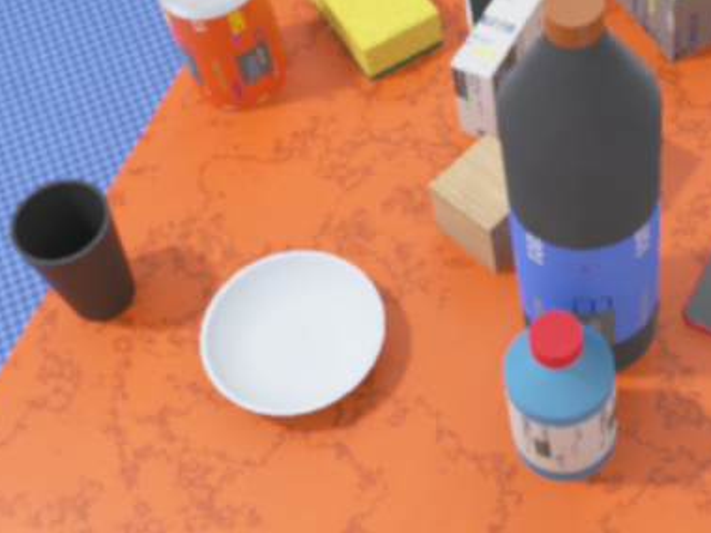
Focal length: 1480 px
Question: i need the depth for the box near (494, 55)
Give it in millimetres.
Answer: About 994 mm

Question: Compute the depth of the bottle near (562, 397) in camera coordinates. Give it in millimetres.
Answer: About 827 mm

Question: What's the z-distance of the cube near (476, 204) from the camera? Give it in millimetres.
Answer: About 960 mm

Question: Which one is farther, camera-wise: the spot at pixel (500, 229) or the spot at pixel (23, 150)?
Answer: The spot at pixel (23, 150)

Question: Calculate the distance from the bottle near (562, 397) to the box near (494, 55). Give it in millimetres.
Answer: About 274 mm

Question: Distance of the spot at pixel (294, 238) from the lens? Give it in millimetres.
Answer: About 1036 mm

